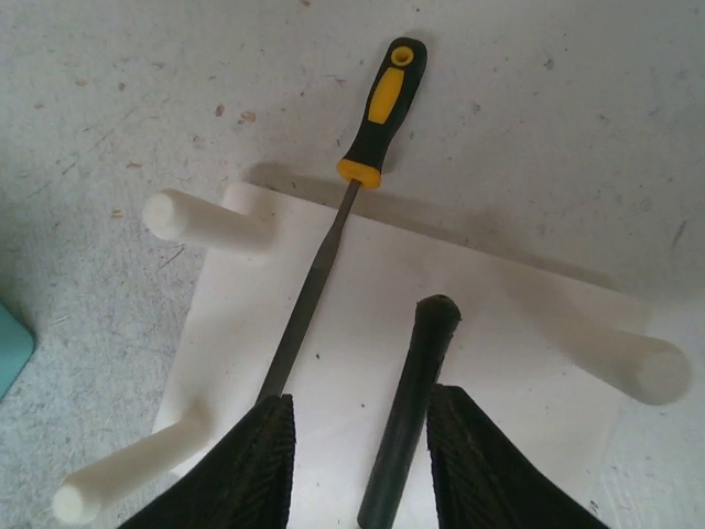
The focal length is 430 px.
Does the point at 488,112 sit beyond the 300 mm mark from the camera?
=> No
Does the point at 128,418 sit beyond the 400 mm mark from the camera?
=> No
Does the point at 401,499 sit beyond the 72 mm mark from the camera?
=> Yes
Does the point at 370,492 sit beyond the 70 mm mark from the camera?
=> Yes
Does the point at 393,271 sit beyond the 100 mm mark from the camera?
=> Yes
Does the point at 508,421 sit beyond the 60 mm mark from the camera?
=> Yes
